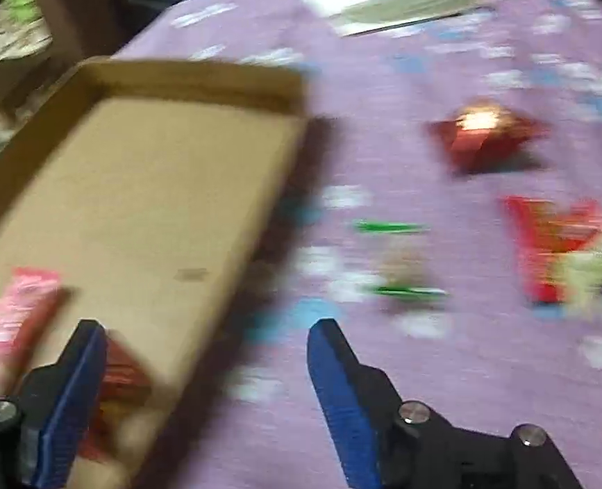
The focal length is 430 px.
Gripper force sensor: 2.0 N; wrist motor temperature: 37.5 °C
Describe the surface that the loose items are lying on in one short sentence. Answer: They are lying on a purple cloth with a white and light blue pattern.
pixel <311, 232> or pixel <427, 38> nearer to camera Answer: pixel <311, 232>
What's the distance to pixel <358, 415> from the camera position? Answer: 8.4 cm
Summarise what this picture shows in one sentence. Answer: A gripper with two black and blue fingers is over a patterned surface with several small wrapped items, beside a shallow open box that also holds some wrapped items.
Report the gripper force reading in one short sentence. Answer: The gripper force sensor reads 2.0 N.
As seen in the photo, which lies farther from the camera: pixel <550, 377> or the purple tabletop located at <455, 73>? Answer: the purple tabletop located at <455, 73>
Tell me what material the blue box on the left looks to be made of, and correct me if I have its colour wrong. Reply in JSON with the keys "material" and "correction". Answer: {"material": "cardboard", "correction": "The box is brown, not blue."}
